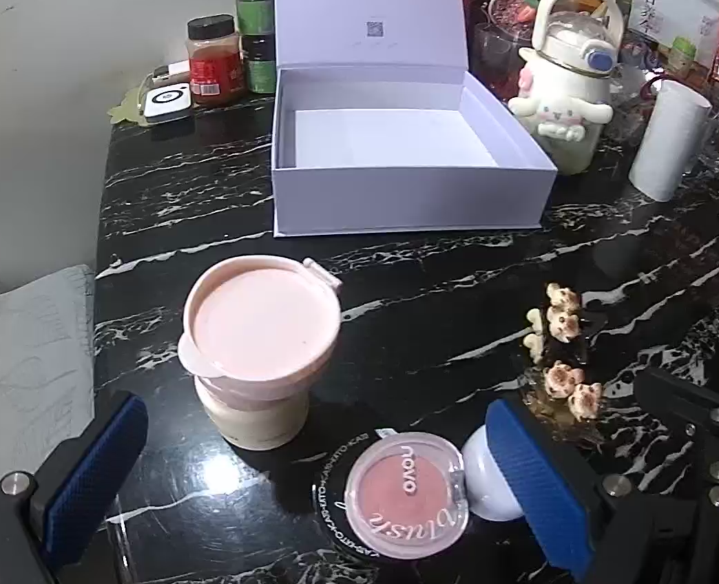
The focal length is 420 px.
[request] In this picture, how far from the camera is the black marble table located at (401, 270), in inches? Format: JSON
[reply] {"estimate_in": 11.9}
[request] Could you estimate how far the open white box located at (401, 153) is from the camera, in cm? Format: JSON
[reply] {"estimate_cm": 40.5}
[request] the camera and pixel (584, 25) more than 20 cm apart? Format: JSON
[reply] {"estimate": true}
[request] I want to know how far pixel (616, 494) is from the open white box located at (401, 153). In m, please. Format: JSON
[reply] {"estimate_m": 0.384}
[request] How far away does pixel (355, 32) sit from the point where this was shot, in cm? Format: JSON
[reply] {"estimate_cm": 41.3}
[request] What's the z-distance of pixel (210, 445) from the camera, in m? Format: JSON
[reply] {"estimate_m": 0.208}
